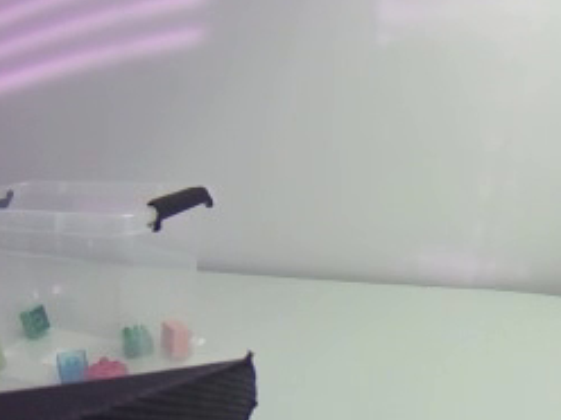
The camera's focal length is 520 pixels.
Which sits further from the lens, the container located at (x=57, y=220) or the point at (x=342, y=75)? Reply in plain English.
Of the point at (x=342, y=75) and the container located at (x=57, y=220), the one farther from the camera is the point at (x=342, y=75).
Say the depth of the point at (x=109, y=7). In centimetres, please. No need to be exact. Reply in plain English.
Measured from the camera, the point at (x=109, y=7) is 85 centimetres away.
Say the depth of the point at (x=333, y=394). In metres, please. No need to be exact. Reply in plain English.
From the lens, the point at (x=333, y=394) is about 0.46 metres away.
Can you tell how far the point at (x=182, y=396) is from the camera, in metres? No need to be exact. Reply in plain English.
In camera coordinates, the point at (x=182, y=396) has a depth of 0.08 metres.
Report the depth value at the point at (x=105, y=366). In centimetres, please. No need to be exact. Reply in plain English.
The distance between the lens and the point at (x=105, y=366) is 43 centimetres.
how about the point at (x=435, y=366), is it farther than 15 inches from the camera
Yes
